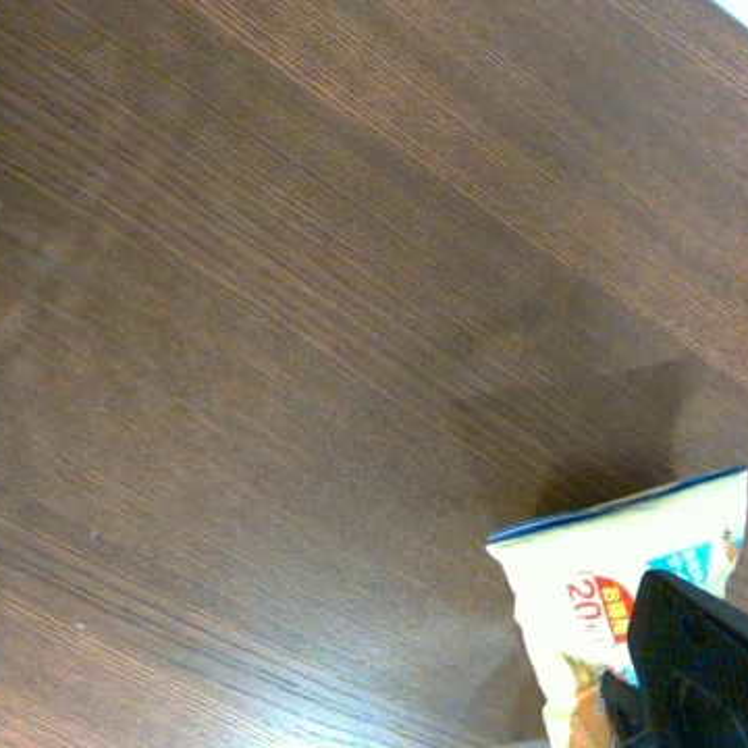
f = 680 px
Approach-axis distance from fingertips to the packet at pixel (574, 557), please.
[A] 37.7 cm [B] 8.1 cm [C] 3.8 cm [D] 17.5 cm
D
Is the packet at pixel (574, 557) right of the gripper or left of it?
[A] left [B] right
B
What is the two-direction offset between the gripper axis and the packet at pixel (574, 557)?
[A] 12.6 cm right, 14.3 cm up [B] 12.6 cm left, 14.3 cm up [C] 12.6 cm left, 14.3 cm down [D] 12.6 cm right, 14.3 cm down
D
